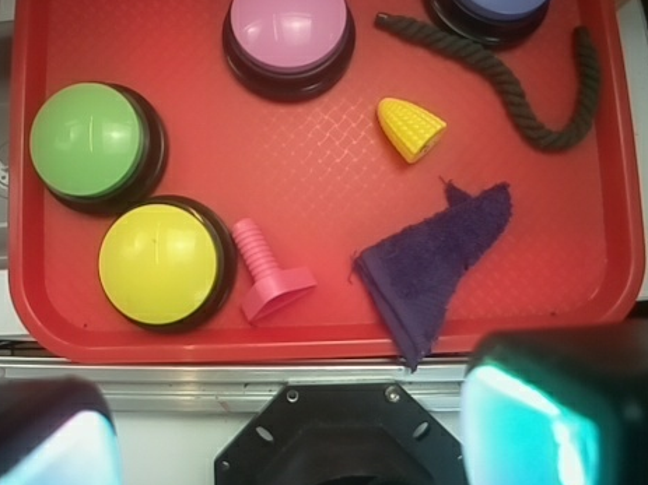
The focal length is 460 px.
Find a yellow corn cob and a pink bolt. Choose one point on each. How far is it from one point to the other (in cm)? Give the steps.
Yellow corn cob: pixel (412, 127), depth ≈ 27.2 cm
Pink bolt: pixel (269, 276), depth ≈ 26.1 cm
Offset across the image ≈ 12.1 cm
Depth offset = 27.2 - 26.1 = 1.1 cm
Distance = √(offset across the image² + depth offset²) = √(12.1² + 1.1²) = 12.1 cm
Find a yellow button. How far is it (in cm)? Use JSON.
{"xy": [158, 264], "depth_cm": 26.8}
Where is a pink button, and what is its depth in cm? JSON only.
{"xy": [286, 23], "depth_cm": 27.0}
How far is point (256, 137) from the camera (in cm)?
30.0
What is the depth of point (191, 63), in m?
0.304
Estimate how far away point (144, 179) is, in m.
0.286
